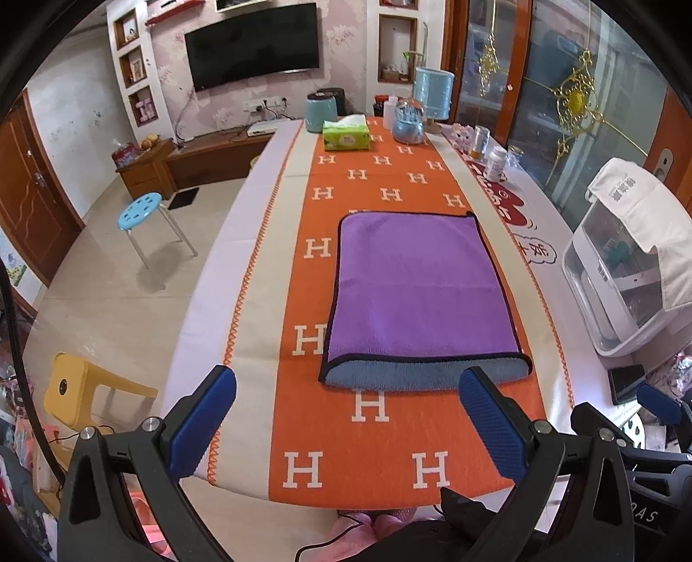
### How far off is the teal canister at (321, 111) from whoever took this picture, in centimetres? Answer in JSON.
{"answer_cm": 72.1}

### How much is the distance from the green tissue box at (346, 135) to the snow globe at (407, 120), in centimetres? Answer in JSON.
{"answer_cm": 21.1}

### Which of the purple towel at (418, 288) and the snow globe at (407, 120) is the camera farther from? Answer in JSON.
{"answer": "snow globe"}

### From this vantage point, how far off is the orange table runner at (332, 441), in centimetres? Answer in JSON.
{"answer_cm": 27.8}

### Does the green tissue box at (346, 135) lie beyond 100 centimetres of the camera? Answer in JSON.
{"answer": false}

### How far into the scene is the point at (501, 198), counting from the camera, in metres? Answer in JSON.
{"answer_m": 0.572}

